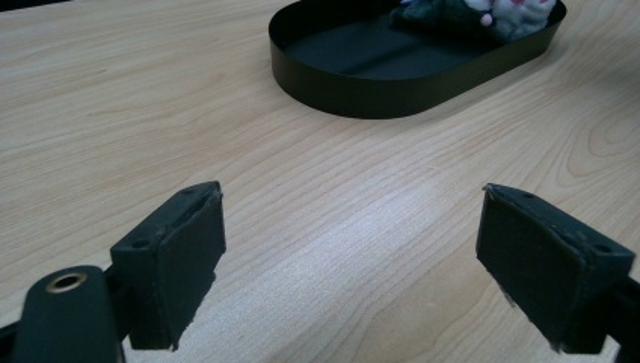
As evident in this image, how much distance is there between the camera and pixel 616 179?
0.19 meters

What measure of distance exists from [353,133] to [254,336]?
13.5 cm

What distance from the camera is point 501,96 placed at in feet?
0.82

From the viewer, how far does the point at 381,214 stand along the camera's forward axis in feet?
0.56

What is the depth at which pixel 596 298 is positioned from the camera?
0.06 metres

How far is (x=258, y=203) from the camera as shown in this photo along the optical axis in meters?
0.17

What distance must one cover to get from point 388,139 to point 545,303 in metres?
0.15

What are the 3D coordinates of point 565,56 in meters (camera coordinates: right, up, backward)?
(0.224, 0.114, -0.296)

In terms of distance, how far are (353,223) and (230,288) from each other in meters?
0.07

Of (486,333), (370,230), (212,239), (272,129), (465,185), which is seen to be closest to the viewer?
(212,239)

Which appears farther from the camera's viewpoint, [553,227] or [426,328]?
[426,328]

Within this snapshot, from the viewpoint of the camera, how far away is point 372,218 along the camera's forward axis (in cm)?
17.0

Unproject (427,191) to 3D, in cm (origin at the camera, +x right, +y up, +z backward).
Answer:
(6.0, -0.5, -18.3)

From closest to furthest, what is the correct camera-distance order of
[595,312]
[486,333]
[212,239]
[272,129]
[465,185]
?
1. [595,312]
2. [212,239]
3. [486,333]
4. [465,185]
5. [272,129]

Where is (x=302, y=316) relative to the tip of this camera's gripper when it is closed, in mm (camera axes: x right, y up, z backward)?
(-17, -48, -22)

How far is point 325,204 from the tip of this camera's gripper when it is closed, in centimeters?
6.2

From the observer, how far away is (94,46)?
0.948 feet

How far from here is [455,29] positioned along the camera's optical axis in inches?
12.19

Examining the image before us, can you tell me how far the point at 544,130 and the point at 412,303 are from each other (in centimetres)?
16.5

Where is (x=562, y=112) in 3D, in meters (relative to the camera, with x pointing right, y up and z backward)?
(0.177, 0.050, -0.237)

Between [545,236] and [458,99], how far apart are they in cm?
19.8

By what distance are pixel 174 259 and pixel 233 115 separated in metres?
0.17

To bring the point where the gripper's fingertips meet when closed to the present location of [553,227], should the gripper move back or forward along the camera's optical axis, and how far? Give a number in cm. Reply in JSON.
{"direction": "back", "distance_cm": 4.4}

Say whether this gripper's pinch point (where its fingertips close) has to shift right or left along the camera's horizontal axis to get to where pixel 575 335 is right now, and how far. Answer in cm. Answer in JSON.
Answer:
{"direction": "right", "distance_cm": 4.2}

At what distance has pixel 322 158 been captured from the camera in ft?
0.65

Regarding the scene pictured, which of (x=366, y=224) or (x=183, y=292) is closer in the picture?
(x=183, y=292)

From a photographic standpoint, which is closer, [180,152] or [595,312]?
[595,312]
